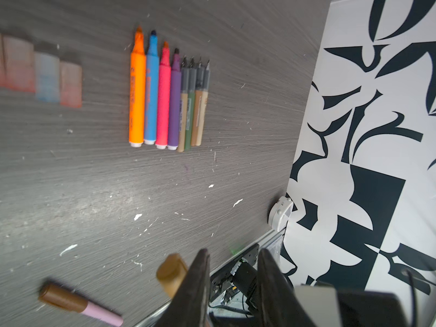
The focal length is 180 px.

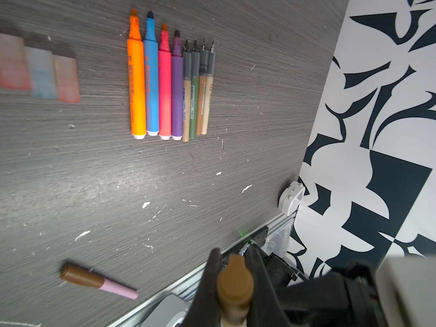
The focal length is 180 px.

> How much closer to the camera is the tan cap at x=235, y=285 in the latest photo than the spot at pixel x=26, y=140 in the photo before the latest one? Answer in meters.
0.115 metres.
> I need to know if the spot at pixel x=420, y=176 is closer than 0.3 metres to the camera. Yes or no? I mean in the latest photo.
No.
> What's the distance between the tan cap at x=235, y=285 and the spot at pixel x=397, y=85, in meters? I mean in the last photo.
~0.645 metres.
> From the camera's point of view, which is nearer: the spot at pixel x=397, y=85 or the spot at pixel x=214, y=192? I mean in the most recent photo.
The spot at pixel x=214, y=192.
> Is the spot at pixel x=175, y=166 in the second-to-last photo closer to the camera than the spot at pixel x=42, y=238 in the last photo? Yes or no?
No.
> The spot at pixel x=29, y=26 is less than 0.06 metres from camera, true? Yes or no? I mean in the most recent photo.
No.
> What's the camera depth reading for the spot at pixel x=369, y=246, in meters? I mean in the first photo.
~0.538 metres.
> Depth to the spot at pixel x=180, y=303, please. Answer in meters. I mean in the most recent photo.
~0.406 metres.
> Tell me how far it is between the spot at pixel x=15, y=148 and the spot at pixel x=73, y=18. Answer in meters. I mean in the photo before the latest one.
~0.119 metres.
